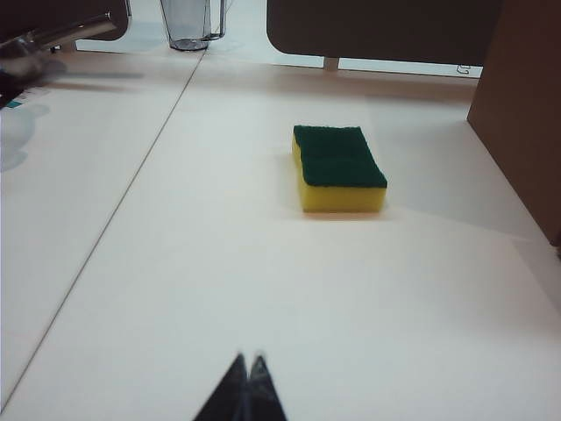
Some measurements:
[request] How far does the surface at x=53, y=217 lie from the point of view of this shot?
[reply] 12.3 inches.
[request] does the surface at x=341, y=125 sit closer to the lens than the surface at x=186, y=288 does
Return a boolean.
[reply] False
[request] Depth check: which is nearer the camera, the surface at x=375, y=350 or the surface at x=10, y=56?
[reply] The surface at x=375, y=350.
